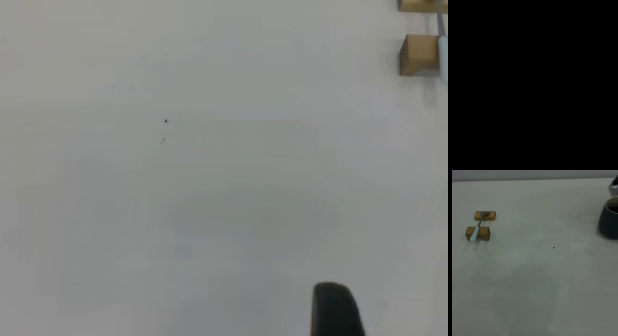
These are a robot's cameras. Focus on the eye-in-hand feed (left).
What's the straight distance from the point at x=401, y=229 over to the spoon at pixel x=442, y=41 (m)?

roughly 0.193 metres

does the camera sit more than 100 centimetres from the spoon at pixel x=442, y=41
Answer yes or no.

no

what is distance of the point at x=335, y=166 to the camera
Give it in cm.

roughly 53.4 centimetres

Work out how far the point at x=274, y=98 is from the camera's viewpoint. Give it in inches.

roughly 22.6 inches

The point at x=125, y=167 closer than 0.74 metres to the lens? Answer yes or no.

yes

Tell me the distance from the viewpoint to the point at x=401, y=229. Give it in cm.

roughly 50.1 centimetres

